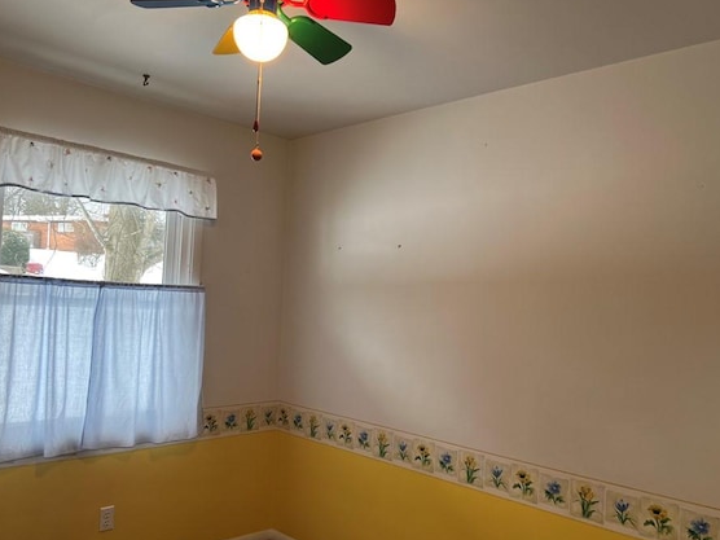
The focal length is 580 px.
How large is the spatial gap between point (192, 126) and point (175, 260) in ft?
2.42

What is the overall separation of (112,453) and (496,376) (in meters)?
1.88

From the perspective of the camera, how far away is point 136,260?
2912 mm

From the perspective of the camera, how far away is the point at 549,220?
244 centimetres

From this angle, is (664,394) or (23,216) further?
(23,216)

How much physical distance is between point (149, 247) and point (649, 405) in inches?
93.4

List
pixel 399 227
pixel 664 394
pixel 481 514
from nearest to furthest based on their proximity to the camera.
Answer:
1. pixel 664 394
2. pixel 481 514
3. pixel 399 227

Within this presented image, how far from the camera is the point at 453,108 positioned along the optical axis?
2.80 metres

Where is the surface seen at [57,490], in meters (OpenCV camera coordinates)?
(-1.39, 1.01, 2.61)

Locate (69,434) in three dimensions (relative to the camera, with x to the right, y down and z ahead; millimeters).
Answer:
(-1324, 749, 2594)

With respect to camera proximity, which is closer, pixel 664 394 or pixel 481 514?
pixel 664 394

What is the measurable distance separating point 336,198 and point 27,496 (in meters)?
2.11

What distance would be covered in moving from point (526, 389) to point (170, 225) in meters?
1.95

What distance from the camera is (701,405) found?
6.59 ft

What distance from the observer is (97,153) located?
2.73 m

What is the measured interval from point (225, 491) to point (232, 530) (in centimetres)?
23

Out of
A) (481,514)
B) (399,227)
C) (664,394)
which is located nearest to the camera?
(664,394)

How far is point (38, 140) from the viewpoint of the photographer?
2.54 m

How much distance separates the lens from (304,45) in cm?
182

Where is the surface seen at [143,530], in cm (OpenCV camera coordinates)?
(-110, 132, 290)

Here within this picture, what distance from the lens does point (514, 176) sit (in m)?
2.56

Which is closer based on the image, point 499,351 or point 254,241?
point 499,351

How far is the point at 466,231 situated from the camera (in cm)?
271
